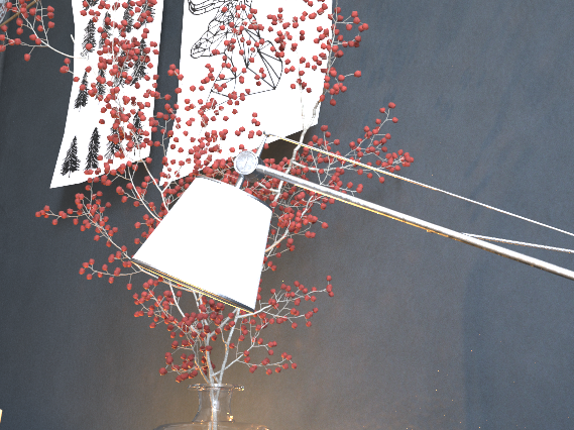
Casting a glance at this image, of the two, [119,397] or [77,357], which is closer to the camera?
[119,397]

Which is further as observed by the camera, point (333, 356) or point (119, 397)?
point (119, 397)

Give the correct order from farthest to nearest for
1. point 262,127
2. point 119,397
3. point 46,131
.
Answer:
point 46,131 → point 119,397 → point 262,127

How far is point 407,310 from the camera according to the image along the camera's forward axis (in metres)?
1.33

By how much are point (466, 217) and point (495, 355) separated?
0.21 metres

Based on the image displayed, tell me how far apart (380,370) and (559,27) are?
565 mm

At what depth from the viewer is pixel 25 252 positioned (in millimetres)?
2462

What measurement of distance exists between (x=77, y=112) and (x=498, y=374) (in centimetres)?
132

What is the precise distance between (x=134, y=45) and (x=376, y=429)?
2.13 feet

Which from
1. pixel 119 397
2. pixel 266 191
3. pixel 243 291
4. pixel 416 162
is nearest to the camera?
pixel 243 291

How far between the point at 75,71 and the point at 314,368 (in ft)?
3.62

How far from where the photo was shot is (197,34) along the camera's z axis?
1795mm

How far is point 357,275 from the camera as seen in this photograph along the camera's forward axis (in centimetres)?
143

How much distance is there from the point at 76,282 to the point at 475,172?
1.22 m

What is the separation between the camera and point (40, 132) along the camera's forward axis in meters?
2.55

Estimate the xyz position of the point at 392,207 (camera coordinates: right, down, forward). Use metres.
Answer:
(0.17, -0.01, 1.40)

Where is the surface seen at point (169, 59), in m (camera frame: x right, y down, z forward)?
(-0.26, -0.35, 2.06)

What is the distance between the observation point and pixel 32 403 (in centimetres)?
224

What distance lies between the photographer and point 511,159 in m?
1.23

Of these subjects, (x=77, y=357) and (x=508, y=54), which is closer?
(x=508, y=54)

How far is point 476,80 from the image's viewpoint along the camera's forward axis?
4.30 ft

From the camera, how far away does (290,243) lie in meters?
1.19

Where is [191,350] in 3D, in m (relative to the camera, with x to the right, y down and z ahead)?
(-0.18, 0.26, 1.76)
